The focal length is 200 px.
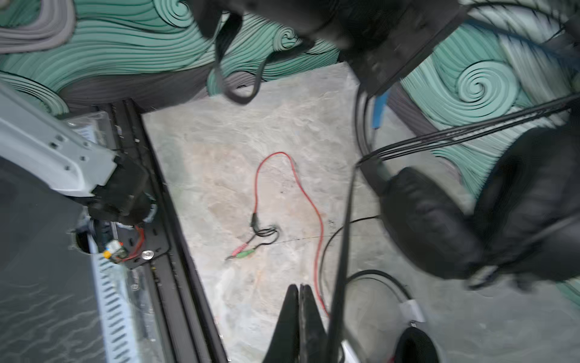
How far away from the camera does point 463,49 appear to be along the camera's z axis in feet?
1.696

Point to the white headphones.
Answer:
(411,309)

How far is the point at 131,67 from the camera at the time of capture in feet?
1.627

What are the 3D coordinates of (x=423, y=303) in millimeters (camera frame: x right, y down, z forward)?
(263, 247, 432)

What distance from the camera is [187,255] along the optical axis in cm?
40.2

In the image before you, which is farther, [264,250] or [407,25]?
[264,250]

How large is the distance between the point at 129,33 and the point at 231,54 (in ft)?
0.772

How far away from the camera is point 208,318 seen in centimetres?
36.5

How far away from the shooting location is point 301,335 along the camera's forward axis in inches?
2.62

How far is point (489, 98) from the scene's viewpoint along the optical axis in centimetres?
50.8

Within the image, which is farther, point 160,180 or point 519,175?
point 160,180

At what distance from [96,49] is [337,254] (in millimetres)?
666

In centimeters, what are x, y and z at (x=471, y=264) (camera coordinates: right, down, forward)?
(13.7, 6.4, 16.2)

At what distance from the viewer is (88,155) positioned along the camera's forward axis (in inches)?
9.96

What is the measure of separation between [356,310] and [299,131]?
43.6 cm

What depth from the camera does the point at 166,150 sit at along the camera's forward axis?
496 mm

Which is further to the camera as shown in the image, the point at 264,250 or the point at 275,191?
the point at 275,191

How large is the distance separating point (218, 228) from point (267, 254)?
11.7cm
